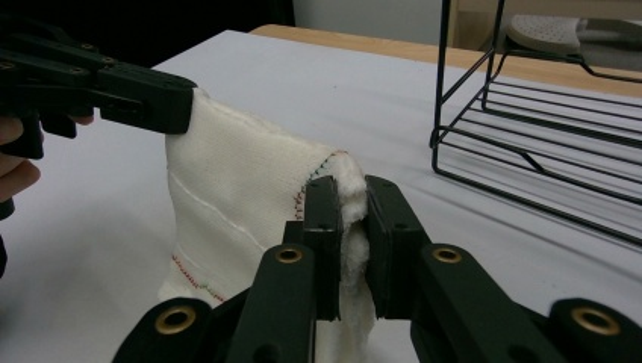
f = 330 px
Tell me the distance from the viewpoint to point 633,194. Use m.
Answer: The camera is 0.232 meters from point 633,194.
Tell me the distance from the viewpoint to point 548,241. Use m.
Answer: The camera is 0.216 meters from point 548,241.
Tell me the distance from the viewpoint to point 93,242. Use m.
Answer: The camera is 0.281 meters from point 93,242.
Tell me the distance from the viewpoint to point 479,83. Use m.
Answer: The camera is 0.369 meters from point 479,83.
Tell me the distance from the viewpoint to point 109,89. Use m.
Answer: The camera is 0.149 meters from point 109,89.
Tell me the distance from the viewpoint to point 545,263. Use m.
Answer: The camera is 0.205 meters from point 545,263.
